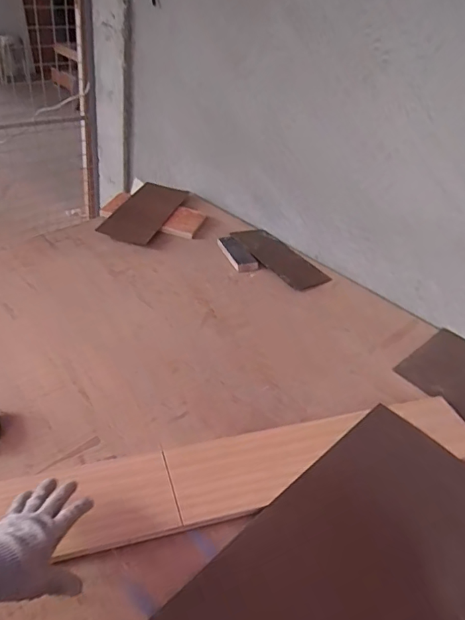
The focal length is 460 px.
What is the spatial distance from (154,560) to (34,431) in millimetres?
305

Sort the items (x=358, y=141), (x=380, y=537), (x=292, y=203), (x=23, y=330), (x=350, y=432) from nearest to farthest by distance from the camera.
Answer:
1. (x=380, y=537)
2. (x=350, y=432)
3. (x=23, y=330)
4. (x=358, y=141)
5. (x=292, y=203)

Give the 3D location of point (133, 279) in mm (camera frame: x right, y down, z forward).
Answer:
(-258, -78, 1165)

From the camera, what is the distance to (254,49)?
1219 millimetres

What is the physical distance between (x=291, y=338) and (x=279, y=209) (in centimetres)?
47.4

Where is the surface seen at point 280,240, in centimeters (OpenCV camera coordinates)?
(14.0, -21.0, 139.3)

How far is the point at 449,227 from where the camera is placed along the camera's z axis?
41.72 inches

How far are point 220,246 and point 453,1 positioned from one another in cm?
72.9

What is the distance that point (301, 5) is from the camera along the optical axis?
1.05 metres

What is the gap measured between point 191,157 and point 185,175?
67 mm

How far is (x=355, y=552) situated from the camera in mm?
700

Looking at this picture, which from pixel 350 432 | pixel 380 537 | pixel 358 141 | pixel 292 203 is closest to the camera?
pixel 380 537

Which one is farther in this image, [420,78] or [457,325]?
[457,325]

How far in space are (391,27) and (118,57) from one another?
1006 millimetres

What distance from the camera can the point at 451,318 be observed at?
1146mm

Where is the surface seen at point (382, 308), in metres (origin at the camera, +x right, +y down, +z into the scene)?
(0.376, -0.004, 1.202)

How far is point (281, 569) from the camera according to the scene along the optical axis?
2.287 feet

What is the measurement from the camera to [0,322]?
0.97 metres

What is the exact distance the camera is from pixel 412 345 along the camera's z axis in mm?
1102

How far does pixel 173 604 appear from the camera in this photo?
27.20 inches

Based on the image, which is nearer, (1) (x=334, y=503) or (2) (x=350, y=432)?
(1) (x=334, y=503)

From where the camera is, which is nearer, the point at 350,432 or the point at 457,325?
the point at 350,432

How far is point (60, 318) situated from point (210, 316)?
1.130 ft
